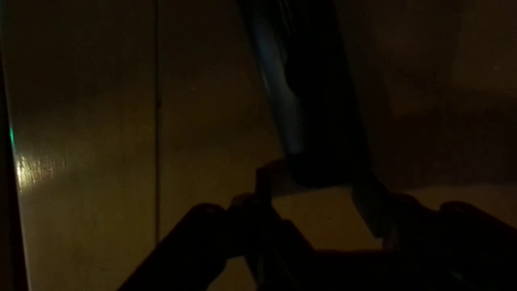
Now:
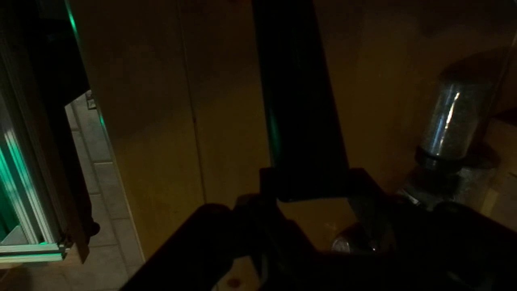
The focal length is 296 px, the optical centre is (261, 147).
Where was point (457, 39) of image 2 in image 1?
out of view
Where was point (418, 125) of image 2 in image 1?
out of view
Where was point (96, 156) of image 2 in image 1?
hidden
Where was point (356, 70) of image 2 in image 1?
[462, 56]
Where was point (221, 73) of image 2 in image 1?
[218, 26]
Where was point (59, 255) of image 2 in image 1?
out of view
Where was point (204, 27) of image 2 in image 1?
out of view
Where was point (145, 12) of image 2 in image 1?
out of view
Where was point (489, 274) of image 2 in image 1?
on the gripper
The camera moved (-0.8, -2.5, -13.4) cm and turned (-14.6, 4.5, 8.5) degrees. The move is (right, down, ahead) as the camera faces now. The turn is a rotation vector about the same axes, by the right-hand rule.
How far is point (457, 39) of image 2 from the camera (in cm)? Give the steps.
Same point in image 1: out of view, so can't triangulate
Depth by eye: about 26.7 cm
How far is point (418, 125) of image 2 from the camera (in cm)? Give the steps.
Same point in image 1: out of view, so can't triangulate
Depth by eye: about 30.8 cm
